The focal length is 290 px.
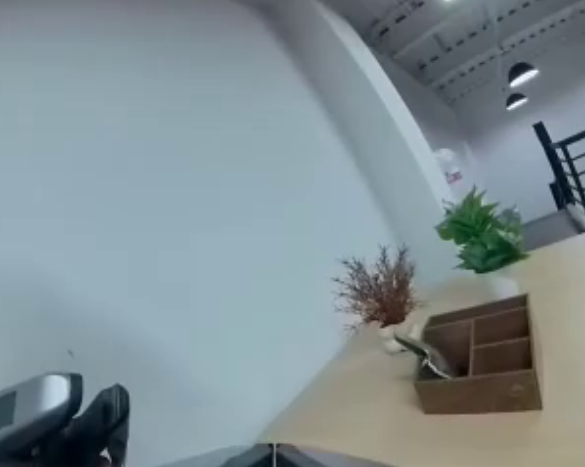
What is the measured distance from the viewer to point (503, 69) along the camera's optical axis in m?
5.052

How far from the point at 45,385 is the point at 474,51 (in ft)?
21.100

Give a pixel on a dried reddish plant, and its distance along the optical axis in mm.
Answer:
(376, 286), 711 mm

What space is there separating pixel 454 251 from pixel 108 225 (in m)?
1.619

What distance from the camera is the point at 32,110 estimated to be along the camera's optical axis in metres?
0.591

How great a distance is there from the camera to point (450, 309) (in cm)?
78.4

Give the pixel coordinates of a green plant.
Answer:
[482,231]

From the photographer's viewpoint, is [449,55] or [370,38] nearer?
[370,38]

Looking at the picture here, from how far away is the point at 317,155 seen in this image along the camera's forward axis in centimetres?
138.9

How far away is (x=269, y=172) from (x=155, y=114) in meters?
0.431

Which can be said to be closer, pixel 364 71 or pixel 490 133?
pixel 364 71

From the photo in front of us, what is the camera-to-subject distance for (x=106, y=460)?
13.0 centimetres

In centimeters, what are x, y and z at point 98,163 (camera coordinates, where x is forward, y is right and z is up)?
(66.7, -47.5, 19.4)

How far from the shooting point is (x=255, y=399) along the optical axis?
67.2 cm

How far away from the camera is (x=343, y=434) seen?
0.489 m

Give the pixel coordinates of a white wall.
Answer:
(110,169)

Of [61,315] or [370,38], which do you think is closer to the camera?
[61,315]

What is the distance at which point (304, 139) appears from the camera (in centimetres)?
136.8

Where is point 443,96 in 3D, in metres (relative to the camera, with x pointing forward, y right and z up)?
(5.740, 3.051, 2.901)

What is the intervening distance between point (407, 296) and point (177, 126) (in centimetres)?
82.9
